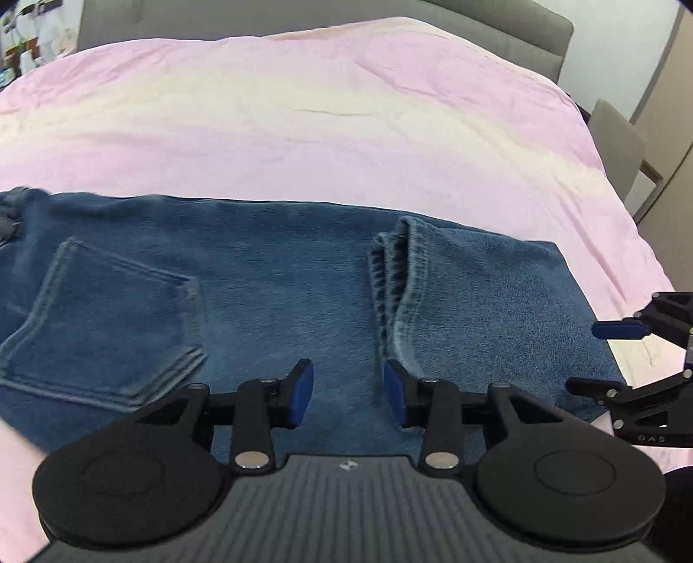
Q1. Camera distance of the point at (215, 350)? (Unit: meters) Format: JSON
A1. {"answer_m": 0.204}

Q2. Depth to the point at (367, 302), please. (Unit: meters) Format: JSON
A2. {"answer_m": 0.245}

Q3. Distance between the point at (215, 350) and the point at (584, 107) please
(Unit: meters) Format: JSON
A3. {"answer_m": 1.526}

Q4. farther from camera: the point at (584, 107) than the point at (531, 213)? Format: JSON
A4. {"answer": true}

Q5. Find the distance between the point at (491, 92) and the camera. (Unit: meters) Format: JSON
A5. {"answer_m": 0.667}

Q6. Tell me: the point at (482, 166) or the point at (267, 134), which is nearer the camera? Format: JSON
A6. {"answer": "point at (267, 134)"}

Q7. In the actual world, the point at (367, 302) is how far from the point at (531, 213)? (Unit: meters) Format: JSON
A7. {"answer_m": 0.374}

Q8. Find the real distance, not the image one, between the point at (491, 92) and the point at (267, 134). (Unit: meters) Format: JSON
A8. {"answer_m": 0.645}

